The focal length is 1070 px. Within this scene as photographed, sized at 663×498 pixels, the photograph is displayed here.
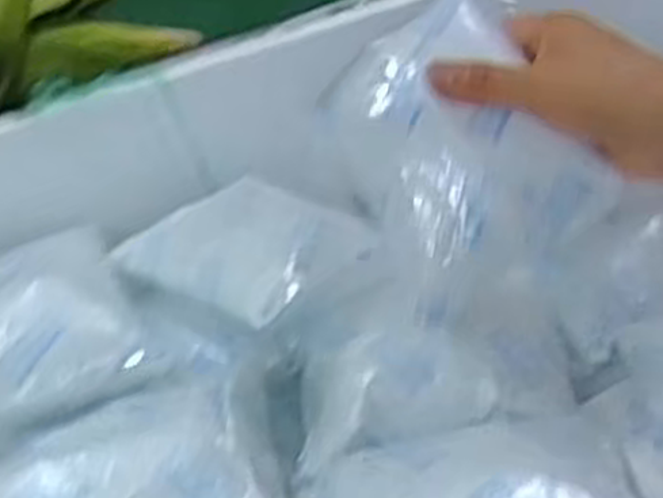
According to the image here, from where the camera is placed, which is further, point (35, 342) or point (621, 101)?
point (35, 342)

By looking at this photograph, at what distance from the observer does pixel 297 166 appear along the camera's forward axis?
0.712m

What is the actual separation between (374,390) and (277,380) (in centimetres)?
9.2

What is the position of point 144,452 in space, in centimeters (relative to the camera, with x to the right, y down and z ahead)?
(-8.4, 9.1, 48.2)

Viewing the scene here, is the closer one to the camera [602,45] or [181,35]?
[602,45]

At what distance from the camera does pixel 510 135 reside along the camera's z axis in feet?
1.720

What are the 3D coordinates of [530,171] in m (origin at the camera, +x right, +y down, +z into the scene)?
(0.097, -0.038, 0.521)

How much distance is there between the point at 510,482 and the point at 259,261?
7.86 inches

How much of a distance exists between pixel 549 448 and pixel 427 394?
81mm

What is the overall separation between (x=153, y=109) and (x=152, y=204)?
0.210 ft

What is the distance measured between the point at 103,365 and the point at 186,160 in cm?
17.4

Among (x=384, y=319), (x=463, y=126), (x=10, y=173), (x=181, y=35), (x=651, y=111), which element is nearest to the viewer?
(x=651, y=111)

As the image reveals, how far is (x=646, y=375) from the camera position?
542 mm

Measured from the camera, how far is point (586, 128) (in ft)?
1.624

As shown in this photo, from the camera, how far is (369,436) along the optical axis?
0.549 metres

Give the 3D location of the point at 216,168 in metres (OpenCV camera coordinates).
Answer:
(-0.074, -0.051, 0.704)

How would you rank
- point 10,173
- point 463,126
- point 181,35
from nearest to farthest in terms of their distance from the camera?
point 463,126, point 10,173, point 181,35

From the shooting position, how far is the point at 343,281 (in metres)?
0.609

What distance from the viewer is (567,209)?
52.3 centimetres

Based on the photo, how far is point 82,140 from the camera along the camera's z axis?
0.677m

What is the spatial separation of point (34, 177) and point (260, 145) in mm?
142

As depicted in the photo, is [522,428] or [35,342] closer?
[522,428]

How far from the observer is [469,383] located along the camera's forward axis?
56.1 cm
